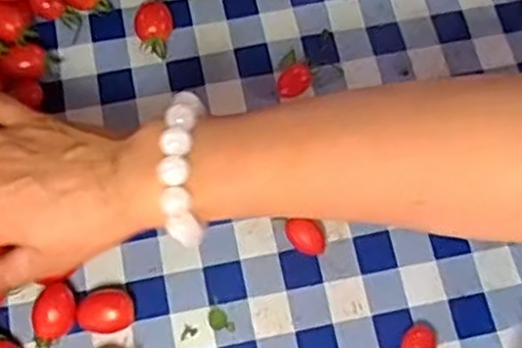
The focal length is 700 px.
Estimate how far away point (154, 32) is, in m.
0.49
